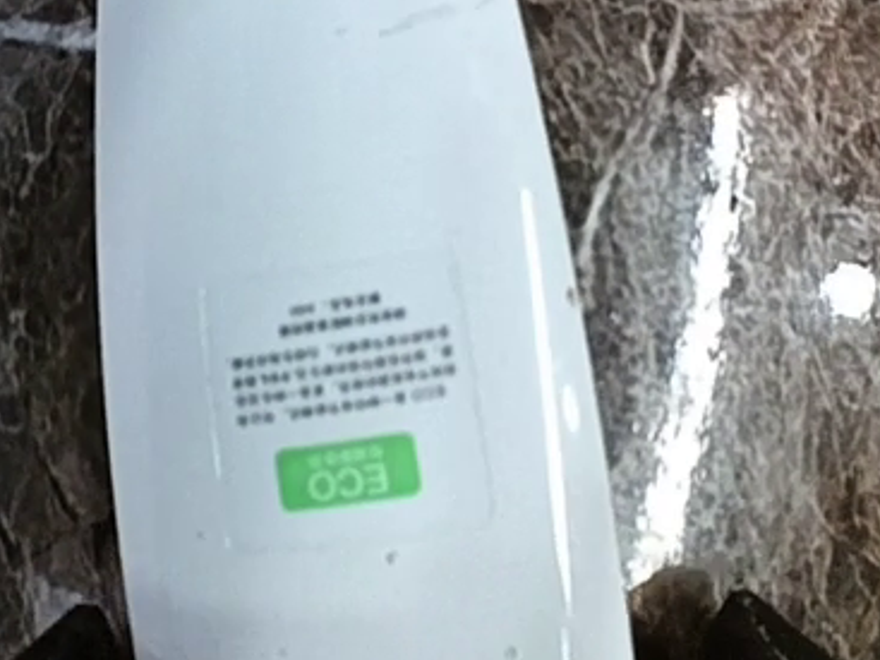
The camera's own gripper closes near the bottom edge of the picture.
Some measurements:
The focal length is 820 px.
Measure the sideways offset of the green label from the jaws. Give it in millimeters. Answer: 10 mm left
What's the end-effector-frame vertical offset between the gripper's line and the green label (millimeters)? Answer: 28 mm up
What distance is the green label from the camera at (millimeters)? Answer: 84 mm
